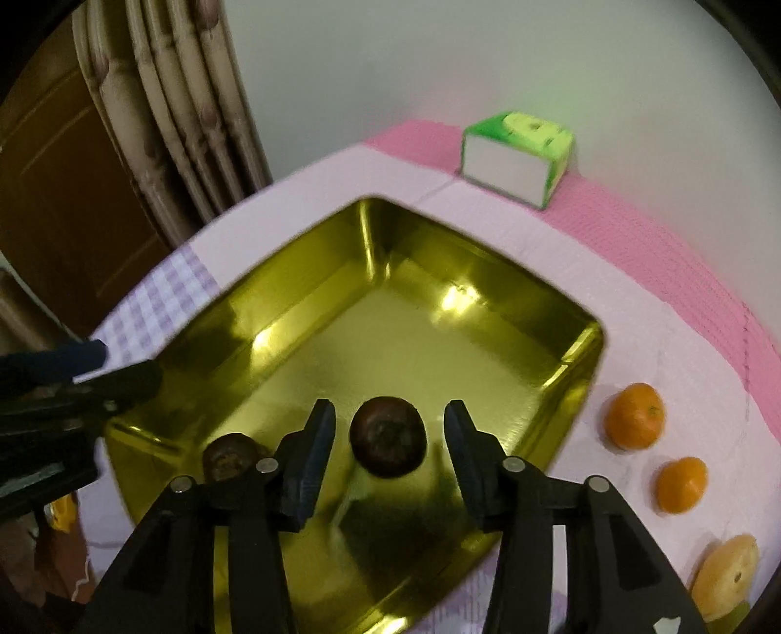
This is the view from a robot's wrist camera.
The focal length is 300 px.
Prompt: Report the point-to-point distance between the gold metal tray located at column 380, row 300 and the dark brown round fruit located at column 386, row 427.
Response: The dark brown round fruit located at column 386, row 427 lies at a distance from the gold metal tray located at column 380, row 300 of about 96 mm.

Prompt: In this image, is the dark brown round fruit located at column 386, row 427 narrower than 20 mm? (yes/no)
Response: No

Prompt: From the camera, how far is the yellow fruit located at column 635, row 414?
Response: Relative to the camera, the yellow fruit located at column 635, row 414 sits at a depth of 117 mm.

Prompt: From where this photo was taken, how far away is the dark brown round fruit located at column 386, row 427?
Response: In this image, the depth of the dark brown round fruit located at column 386, row 427 is roughly 129 mm.

